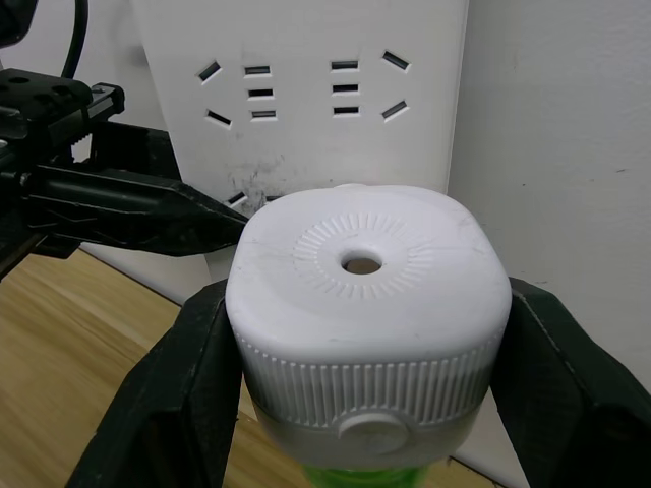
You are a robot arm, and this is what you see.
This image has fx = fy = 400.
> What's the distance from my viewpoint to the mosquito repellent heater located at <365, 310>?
About 7.0 cm.
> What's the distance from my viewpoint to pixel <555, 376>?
About 6.5 cm.
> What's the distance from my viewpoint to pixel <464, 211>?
About 9.7 cm.
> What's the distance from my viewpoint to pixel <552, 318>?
About 7.3 cm.
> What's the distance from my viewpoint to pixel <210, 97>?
About 11.1 cm.
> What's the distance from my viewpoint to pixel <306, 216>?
About 9.7 cm.
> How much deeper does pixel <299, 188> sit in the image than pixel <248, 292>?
About 4.8 cm.
